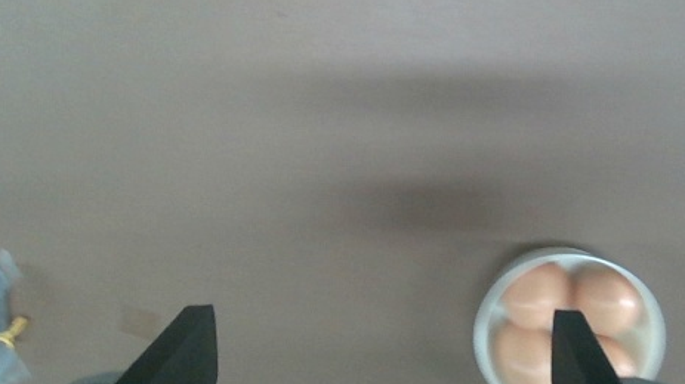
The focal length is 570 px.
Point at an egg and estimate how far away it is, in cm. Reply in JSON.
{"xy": [540, 290], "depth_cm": 36.7}
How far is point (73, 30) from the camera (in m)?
0.411
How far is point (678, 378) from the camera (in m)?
0.420
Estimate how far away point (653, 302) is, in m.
0.380
